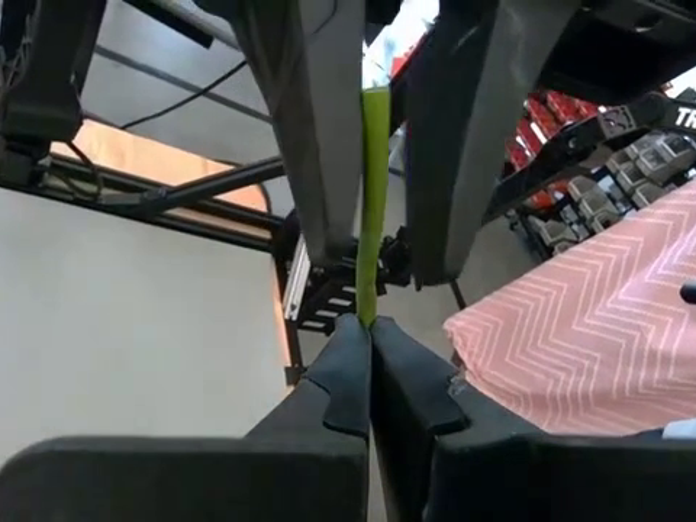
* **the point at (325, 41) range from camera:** 0.08 m
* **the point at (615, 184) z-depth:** 3.23 m
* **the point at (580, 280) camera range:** 1.99 m
